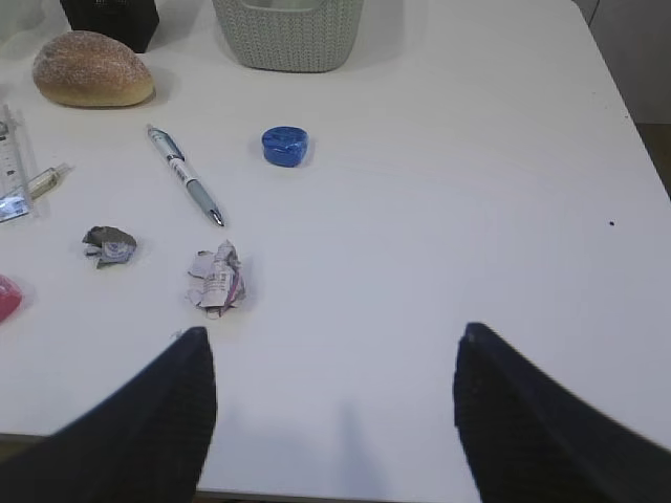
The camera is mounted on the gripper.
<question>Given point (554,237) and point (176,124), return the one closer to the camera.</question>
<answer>point (554,237)</answer>
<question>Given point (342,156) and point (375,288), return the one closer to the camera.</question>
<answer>point (375,288)</answer>
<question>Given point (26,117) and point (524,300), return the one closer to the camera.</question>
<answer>point (524,300)</answer>
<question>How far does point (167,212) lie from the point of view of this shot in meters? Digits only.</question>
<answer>0.431</answer>
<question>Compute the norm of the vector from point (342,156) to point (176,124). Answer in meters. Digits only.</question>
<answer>0.166</answer>
